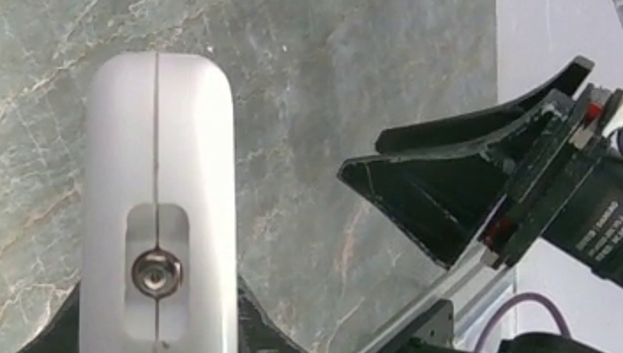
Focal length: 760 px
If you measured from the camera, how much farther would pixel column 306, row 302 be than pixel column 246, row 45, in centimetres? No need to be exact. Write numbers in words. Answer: Seven centimetres.
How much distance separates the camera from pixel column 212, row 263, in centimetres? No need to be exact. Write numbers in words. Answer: Eight centimetres.
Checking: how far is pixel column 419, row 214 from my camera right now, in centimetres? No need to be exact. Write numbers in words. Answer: Forty-one centimetres.
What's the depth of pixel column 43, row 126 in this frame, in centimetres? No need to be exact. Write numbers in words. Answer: Thirty centimetres.
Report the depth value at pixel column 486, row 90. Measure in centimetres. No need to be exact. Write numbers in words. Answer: Seventy-seven centimetres.
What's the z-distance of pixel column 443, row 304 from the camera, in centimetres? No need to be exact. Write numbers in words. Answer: Sixty-eight centimetres.
